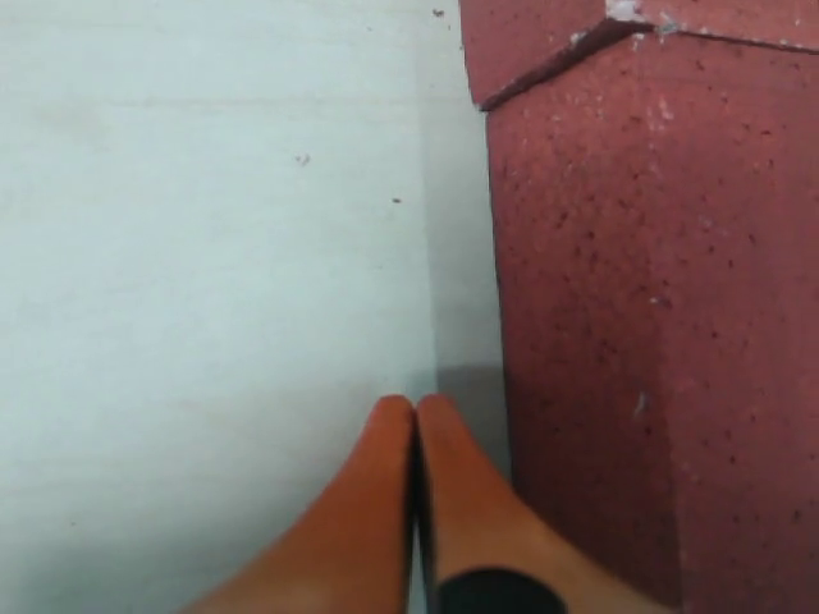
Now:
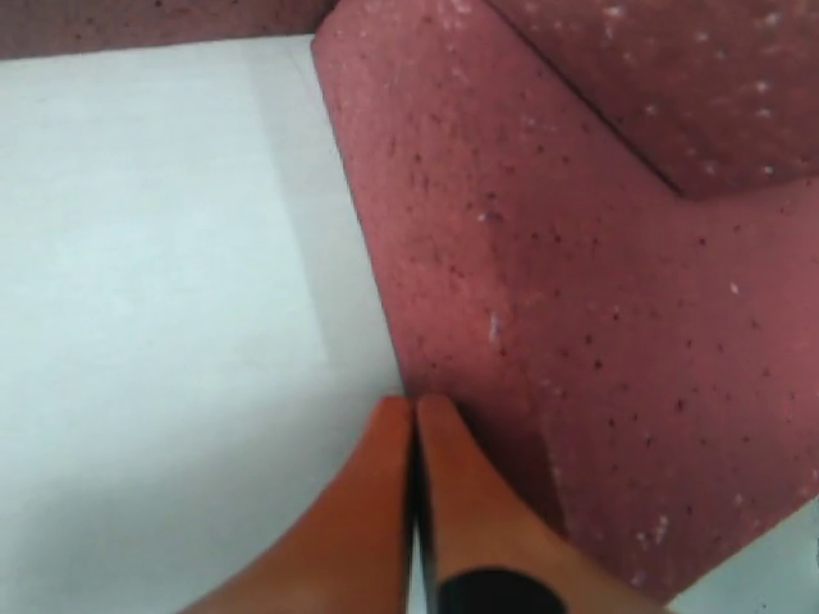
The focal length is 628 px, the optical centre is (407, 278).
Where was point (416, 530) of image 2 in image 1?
on the gripper
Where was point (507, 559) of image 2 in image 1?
on the gripper
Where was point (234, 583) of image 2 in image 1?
on the gripper
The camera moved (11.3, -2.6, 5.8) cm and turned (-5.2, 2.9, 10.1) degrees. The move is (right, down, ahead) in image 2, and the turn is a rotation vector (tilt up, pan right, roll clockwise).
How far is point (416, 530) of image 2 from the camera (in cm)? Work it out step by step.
Match in image 1: it moves with the camera, so can't triangulate
Estimated depth ≈ 10.5 cm
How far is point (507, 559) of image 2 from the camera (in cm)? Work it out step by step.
Match in image 1: it moves with the camera, so can't triangulate
Estimated depth ≈ 6.7 cm
